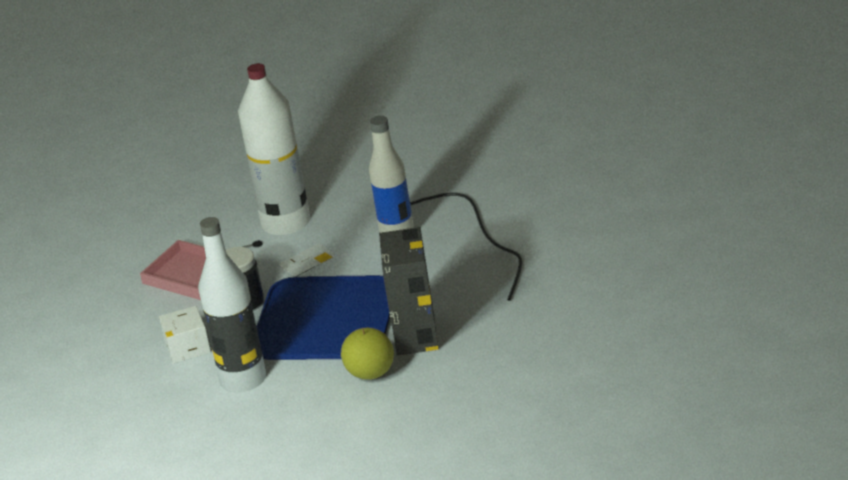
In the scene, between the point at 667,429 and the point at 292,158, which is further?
the point at 292,158

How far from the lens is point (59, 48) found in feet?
15.75

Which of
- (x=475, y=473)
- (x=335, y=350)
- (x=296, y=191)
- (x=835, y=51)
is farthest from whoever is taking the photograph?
(x=835, y=51)

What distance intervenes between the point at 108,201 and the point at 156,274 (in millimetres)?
279

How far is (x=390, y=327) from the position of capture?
152.11 inches

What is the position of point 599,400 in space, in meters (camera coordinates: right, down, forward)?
(0.268, 0.245, 3.637)

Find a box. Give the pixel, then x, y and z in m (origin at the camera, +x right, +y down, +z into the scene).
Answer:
(408, 291), at (-0.024, 0.081, 3.729)

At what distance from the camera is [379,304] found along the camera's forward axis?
3.92 m

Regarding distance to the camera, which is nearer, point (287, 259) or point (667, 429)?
point (667, 429)

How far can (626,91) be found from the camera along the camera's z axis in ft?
14.37

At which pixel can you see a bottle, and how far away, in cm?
(229, 315), 368.7 cm

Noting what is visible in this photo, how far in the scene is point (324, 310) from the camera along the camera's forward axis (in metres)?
3.92

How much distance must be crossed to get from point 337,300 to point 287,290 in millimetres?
97

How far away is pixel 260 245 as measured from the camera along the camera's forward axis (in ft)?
13.48

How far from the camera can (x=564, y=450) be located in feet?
11.64

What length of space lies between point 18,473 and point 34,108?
1.13 meters

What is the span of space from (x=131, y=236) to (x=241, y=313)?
0.56m

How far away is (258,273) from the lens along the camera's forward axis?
3.94m

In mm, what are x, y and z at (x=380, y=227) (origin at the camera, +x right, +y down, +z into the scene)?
(-74, -21, 4058)
